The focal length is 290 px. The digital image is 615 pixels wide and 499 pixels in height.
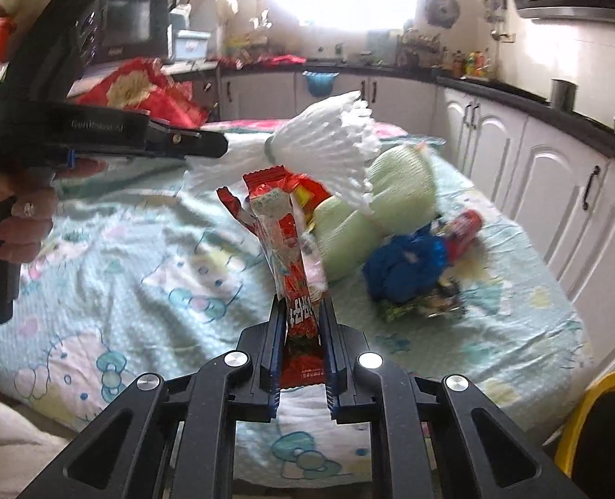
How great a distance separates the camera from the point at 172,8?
73.8 cm

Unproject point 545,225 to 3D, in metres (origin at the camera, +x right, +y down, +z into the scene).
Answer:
(0.750, -0.062, 0.661)

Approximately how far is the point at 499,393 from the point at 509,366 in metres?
0.03

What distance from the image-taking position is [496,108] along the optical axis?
0.85 meters

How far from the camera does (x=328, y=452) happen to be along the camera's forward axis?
0.441 ft

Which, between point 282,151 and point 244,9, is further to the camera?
point 244,9

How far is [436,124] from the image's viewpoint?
1429mm

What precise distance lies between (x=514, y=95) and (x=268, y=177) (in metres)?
1.08

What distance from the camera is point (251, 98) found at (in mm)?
1442

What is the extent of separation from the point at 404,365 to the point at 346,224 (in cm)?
11.9

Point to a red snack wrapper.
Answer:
(291,246)

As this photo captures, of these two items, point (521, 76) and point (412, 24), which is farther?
point (412, 24)

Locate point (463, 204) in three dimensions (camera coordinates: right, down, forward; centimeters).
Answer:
(22.6, -6.2, 36.5)

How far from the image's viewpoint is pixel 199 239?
278mm

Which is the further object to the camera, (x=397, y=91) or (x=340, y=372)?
(x=397, y=91)

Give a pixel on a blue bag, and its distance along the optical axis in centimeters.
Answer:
(402, 269), 21.1 centimeters

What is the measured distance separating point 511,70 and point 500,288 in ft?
6.32

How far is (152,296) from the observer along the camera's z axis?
0.724ft

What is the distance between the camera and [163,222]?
317 millimetres
